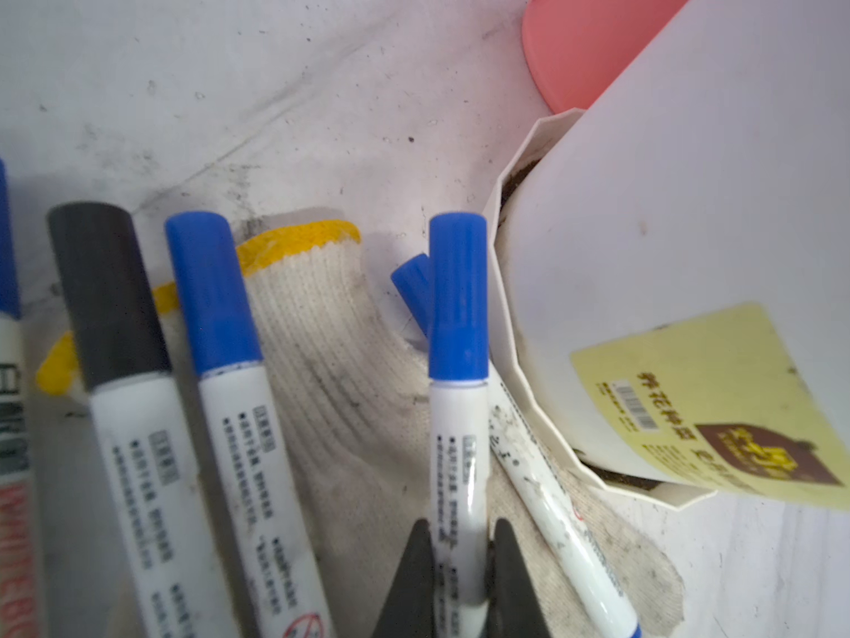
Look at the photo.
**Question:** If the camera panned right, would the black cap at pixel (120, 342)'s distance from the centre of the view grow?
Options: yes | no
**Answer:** yes

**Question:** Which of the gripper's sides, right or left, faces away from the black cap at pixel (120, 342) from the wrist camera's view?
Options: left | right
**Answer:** right

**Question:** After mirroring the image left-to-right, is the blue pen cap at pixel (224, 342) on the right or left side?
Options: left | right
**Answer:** right

